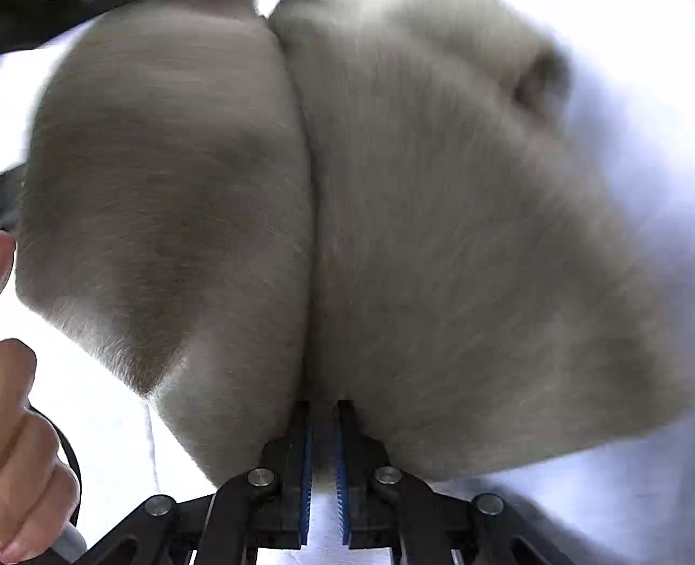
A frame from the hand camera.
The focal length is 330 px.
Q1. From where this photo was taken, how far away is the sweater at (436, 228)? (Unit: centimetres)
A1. Roughly 10.6 centimetres.

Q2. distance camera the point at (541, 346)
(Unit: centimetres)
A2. Roughly 8.7 centimetres.

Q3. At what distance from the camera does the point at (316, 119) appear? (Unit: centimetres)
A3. Roughly 12.4 centimetres.

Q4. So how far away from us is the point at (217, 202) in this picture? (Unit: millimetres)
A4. Roughly 101 millimetres.

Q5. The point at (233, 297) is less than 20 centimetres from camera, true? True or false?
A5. True.

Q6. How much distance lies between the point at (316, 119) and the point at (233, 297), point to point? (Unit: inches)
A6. Roughly 3.1 inches.

